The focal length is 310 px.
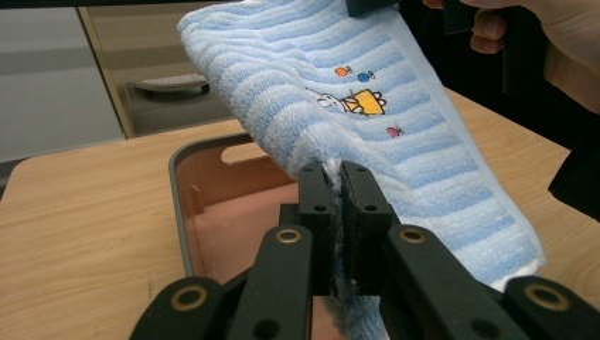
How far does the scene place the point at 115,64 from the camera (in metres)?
1.214

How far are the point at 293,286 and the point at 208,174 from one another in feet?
1.025

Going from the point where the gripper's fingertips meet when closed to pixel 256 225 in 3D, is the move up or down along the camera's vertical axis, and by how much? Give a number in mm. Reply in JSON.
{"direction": "down", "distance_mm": 56}

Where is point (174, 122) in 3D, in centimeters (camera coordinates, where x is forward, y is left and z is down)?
(161.2, 66.0, -25.1)

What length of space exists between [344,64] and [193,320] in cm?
19.0

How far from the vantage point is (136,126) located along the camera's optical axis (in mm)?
1565

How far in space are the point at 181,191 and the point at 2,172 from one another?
139.2 cm

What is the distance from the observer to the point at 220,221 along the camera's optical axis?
0.353m

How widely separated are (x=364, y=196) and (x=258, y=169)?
0.977 ft

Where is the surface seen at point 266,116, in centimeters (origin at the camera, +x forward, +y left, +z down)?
(13.7, 1.5, -2.4)

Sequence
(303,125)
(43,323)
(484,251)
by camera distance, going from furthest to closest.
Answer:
(43,323)
(484,251)
(303,125)

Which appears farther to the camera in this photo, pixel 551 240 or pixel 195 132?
pixel 195 132

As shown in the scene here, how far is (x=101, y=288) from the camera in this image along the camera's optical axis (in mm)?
288

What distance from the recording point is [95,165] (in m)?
0.428

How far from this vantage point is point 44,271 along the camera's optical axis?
0.299 meters

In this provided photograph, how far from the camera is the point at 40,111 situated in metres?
1.155

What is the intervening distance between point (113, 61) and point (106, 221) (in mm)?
1112

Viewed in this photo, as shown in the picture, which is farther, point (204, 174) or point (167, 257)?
point (204, 174)

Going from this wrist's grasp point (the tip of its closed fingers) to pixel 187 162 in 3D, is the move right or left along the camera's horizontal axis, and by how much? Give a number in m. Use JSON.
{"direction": "left", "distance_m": 0.129}

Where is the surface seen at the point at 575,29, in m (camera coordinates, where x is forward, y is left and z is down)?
(0.153, -0.137, -0.070)

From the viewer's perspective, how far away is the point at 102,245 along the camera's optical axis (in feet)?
1.068

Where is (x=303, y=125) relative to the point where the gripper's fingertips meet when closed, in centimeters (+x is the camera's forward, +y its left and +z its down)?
(1.5, 0.8, -2.6)

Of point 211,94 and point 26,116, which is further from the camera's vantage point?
point 211,94

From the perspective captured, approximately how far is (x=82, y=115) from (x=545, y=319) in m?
1.523

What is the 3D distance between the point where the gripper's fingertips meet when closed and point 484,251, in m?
0.103

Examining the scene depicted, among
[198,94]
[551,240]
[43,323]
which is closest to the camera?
[43,323]

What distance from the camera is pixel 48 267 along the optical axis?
303 millimetres
